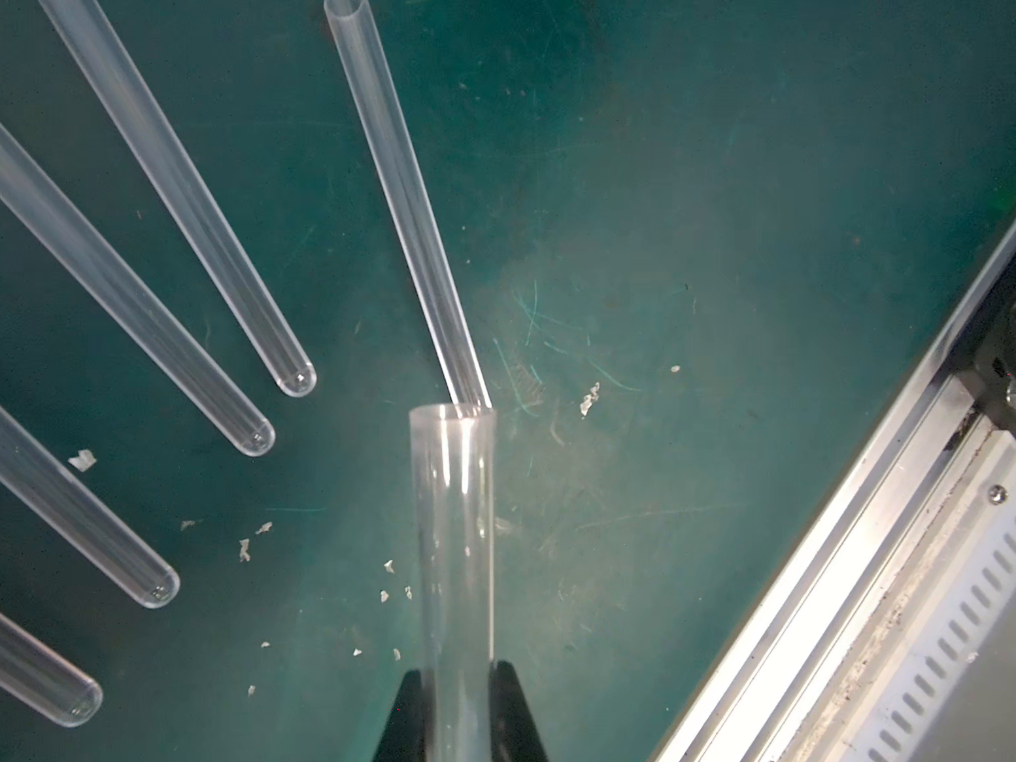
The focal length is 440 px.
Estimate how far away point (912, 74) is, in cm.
20.5
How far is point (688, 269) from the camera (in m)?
0.188
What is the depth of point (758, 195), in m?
0.193
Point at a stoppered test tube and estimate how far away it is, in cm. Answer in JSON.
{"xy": [177, 361], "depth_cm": 15.1}
